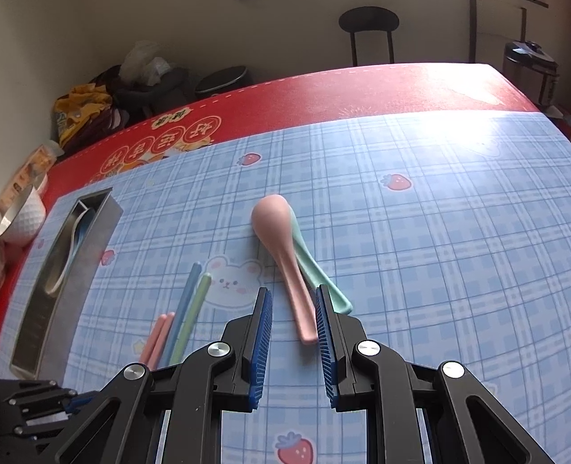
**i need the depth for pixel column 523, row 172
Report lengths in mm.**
The camera is 220 millimeters from pixel column 523, row 172.

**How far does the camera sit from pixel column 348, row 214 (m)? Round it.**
0.25 meters from the camera.

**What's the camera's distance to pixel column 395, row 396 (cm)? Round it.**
That's 6 centimeters.

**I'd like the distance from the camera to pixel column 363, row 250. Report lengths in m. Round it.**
0.22 meters from the camera.

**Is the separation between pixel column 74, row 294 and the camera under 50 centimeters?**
yes

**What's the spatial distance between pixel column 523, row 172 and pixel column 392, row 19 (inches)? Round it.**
About 37 inches apart.

